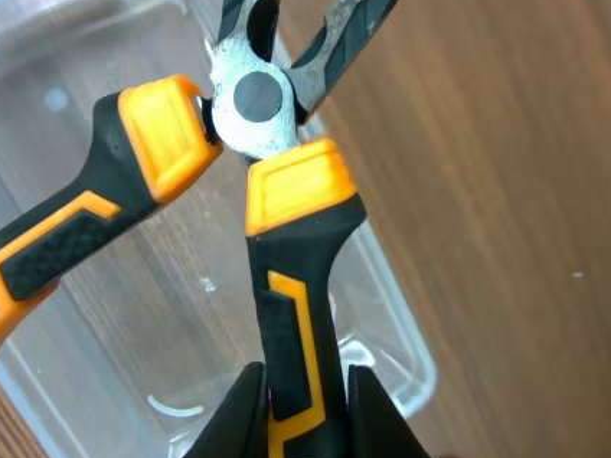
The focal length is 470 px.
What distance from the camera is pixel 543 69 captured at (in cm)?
36.4

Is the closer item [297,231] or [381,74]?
[297,231]

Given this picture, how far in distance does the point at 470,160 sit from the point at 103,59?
0.27 m

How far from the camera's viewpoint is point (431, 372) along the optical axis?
0.25 meters

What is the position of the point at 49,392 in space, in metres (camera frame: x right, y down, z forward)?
(-0.167, 0.107, 0.308)

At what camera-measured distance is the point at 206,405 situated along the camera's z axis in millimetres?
331

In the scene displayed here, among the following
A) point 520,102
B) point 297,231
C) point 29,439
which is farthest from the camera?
point 520,102

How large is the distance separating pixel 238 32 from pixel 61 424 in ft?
1.05

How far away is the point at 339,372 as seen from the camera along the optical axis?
3.26 inches

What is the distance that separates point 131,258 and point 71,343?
0.07 m

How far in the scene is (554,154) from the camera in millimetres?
372

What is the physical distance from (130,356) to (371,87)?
9.89 inches

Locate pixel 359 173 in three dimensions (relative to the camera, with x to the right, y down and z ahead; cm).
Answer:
(3.9, -4.0, 33.9)

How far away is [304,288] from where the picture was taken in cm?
8.0

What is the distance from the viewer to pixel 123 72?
0.30 m

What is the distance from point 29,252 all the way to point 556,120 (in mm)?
392

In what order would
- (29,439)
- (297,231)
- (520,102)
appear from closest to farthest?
1. (297,231)
2. (29,439)
3. (520,102)

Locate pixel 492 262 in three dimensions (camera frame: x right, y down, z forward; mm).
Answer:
(148, 27, 369)

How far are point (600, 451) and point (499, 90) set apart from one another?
325mm

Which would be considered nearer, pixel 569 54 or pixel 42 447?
pixel 42 447

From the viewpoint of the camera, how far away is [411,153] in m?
0.35

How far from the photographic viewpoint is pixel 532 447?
39.2 centimetres

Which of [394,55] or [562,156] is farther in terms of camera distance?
[562,156]
